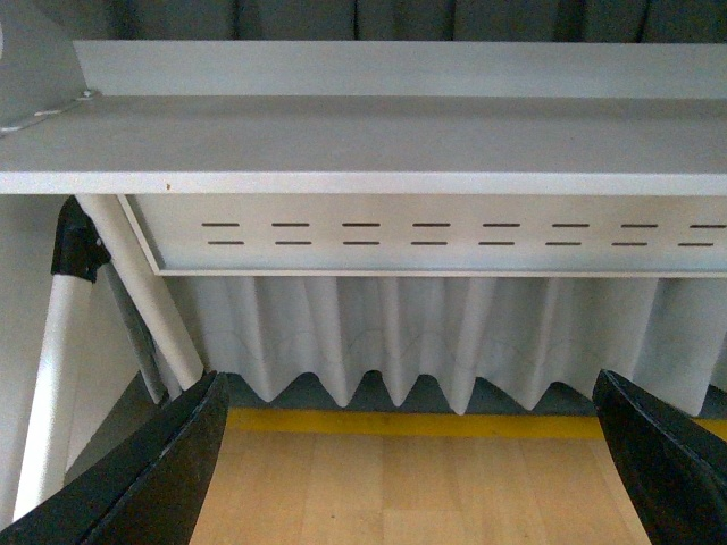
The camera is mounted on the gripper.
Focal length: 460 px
- range to the surface at (587, 300) (inches): 26.8
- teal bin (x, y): not in the image
- white frame leg (x, y): (142, 290)
